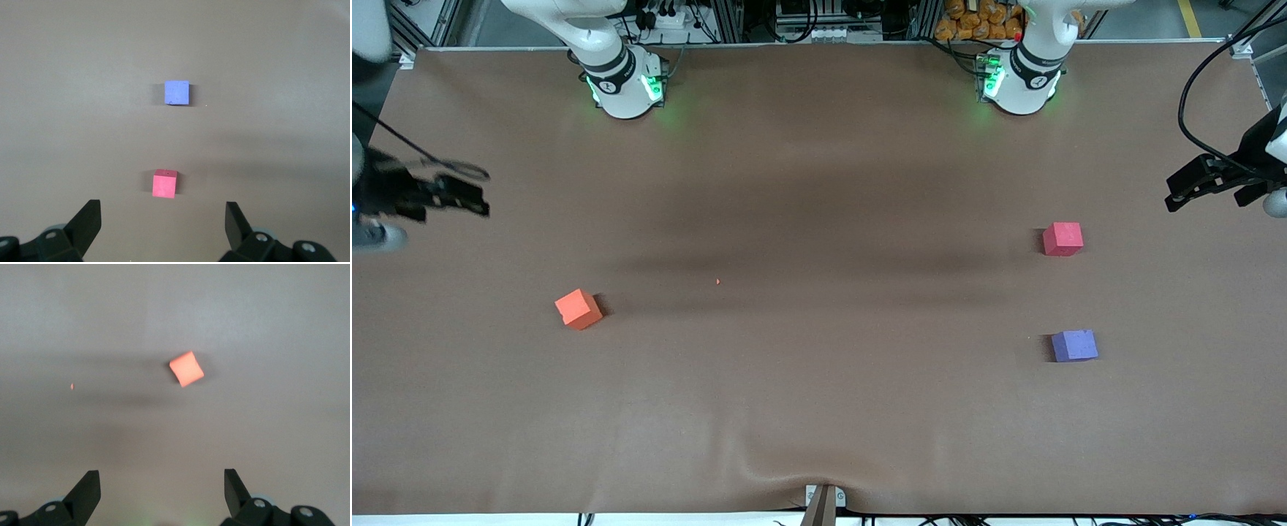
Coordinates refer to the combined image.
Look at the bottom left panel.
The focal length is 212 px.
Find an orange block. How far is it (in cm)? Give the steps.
Location: (186, 369)
Edge pixels: (178, 356), (193, 383)
Size in the image = √((193 - 178)² + (383 - 356)²) = 31 px
Actual size ≈ 7.5 cm
Distance from the camera = focal length · actual size / size in the image = 212 · 7.5 / 31 = 51.3 cm
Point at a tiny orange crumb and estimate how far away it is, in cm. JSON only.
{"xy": [71, 387], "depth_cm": 56.4}
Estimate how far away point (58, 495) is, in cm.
65.9
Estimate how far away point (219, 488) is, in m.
0.64
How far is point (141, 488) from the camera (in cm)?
64.4
